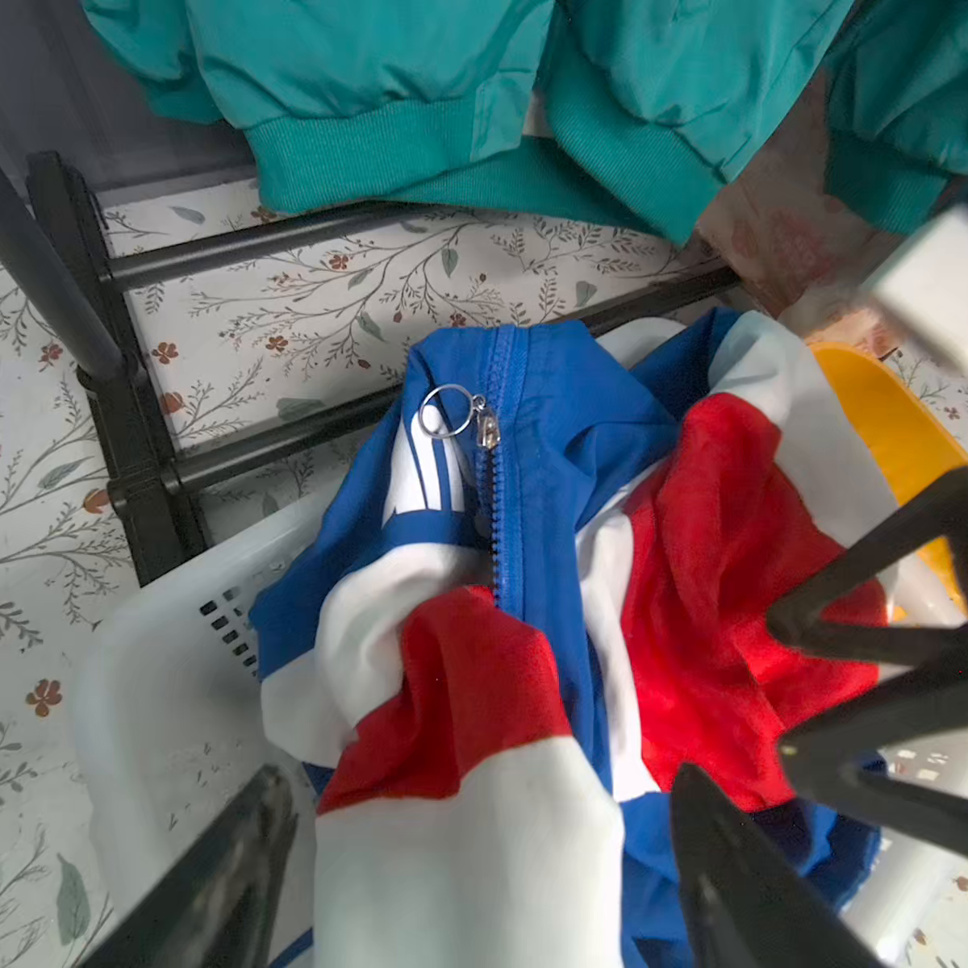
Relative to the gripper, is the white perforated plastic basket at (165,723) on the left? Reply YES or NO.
YES
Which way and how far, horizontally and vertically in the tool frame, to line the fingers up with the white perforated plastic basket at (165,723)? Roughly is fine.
Move 5 inches to the left and 4 inches down.
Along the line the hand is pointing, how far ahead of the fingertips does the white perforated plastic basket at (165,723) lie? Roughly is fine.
The white perforated plastic basket at (165,723): 4 inches.
